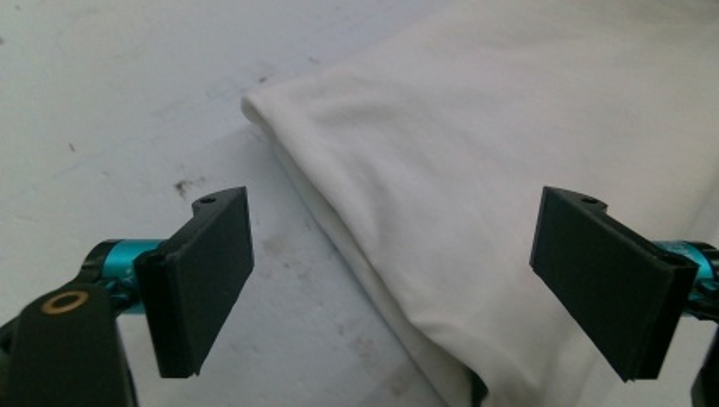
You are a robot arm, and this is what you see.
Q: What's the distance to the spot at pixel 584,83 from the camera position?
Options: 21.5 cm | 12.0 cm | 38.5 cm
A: 21.5 cm
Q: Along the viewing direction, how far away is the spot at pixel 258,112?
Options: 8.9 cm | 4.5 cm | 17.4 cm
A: 17.4 cm
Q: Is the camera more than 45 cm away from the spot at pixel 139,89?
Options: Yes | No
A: No
